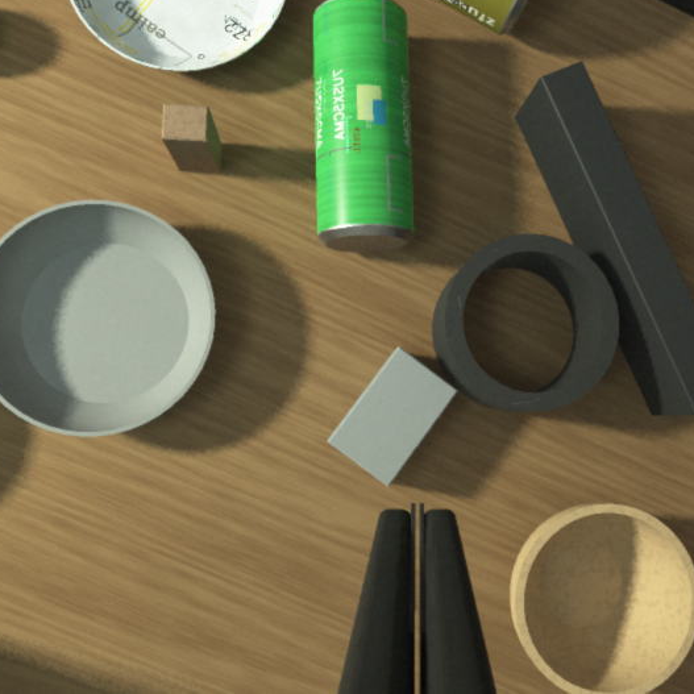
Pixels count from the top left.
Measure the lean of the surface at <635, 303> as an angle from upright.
0°
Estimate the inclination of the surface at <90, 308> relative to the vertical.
90°
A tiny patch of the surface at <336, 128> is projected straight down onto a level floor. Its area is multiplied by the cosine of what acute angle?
36°
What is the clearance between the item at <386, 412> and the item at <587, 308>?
0.5 centimeters
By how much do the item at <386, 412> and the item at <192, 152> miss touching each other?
14.3 centimeters
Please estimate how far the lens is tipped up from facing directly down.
6°
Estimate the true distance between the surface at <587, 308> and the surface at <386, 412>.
12.7 centimeters
